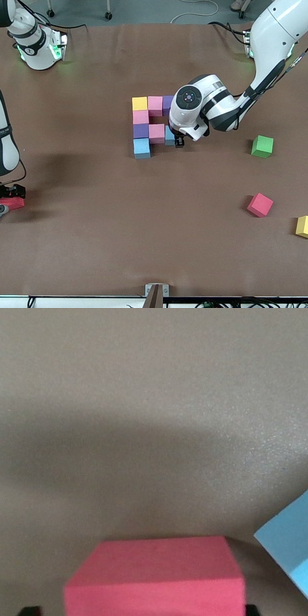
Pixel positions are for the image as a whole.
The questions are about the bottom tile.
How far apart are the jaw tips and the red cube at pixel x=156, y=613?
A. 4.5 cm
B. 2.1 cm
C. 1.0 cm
A
